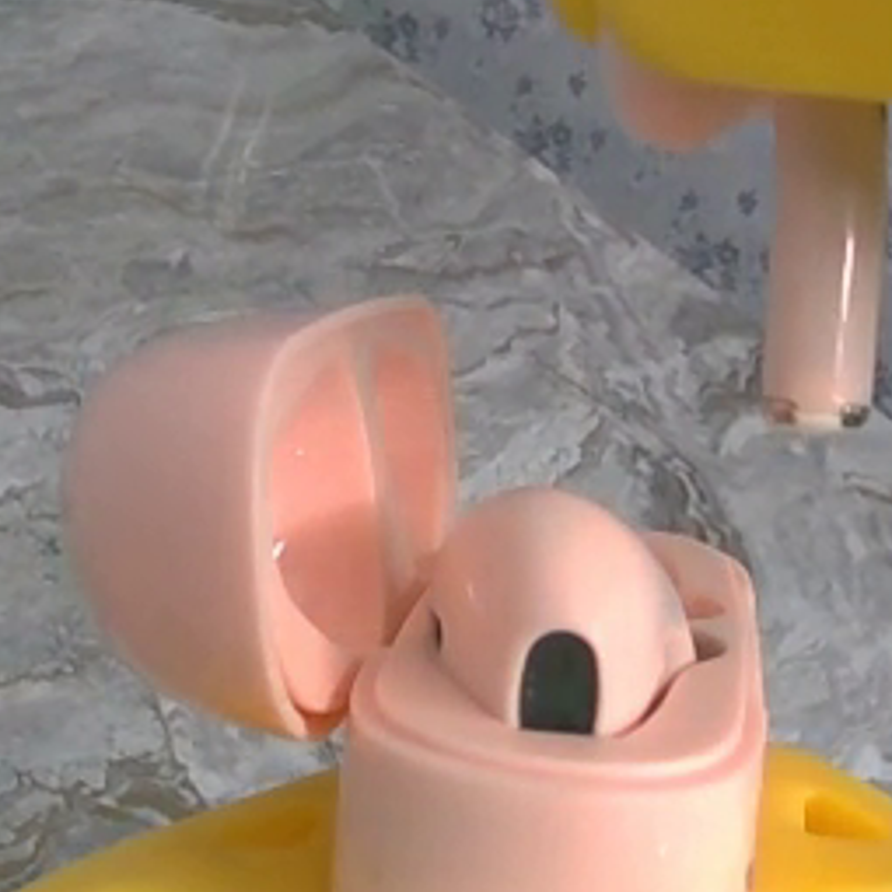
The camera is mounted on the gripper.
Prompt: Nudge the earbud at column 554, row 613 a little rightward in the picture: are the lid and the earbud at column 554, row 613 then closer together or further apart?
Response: Further apart.

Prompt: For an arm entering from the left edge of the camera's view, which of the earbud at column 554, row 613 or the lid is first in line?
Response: The lid.

